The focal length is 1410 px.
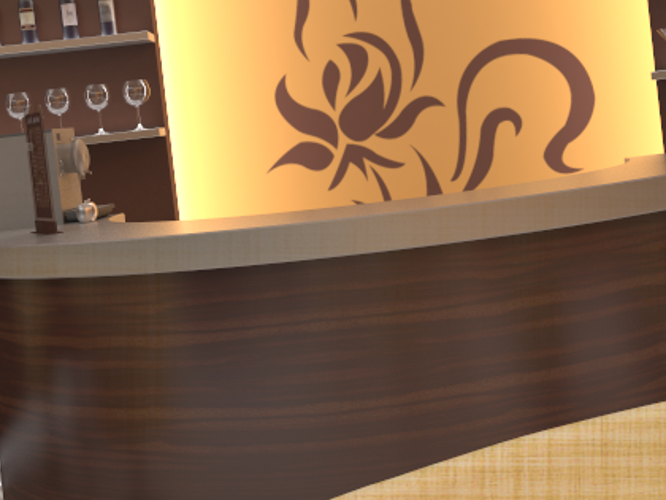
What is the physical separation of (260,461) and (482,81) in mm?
3426

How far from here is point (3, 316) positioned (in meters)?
4.45

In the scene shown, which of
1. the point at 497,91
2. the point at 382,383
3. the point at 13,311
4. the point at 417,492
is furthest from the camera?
the point at 497,91

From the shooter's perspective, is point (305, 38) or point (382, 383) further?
point (305, 38)

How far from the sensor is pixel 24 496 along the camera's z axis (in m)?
4.51

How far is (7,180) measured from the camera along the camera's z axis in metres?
5.08

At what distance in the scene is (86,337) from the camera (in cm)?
410

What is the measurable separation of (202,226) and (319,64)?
3.08 metres

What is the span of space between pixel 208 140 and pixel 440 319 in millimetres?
3539

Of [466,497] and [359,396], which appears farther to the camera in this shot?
[359,396]

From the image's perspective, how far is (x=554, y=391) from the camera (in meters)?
3.87

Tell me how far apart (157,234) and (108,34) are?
2441mm

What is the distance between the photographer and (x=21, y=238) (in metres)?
4.47

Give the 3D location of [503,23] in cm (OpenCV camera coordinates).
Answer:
(84, -111, 682)

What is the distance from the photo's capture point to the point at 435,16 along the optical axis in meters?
6.87

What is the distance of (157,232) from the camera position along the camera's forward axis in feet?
13.2

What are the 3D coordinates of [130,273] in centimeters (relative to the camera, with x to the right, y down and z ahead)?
(-55, 6, 391)

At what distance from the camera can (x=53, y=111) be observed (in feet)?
20.2

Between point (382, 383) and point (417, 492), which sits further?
point (382, 383)

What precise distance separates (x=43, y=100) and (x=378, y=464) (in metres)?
2.99

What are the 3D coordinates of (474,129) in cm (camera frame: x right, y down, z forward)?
(70, -60, 690)

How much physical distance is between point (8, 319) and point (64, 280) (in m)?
0.38

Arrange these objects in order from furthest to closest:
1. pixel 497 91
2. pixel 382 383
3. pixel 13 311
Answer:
pixel 497 91 > pixel 13 311 > pixel 382 383
